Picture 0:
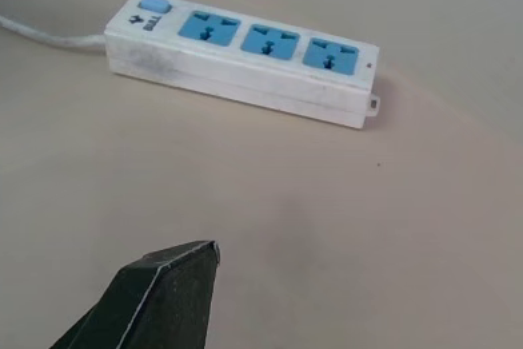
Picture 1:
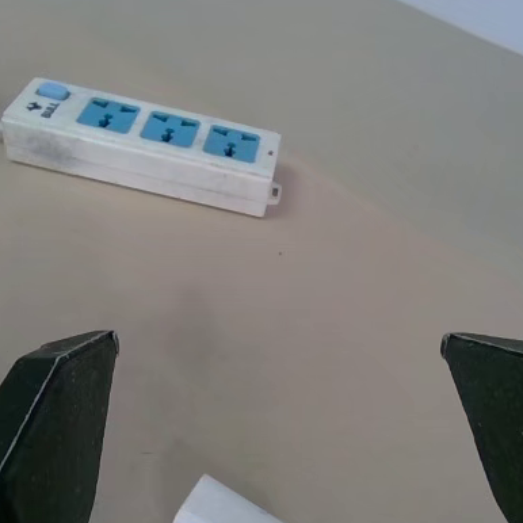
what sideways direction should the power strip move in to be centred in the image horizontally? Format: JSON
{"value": "right"}
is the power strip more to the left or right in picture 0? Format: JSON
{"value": "left"}
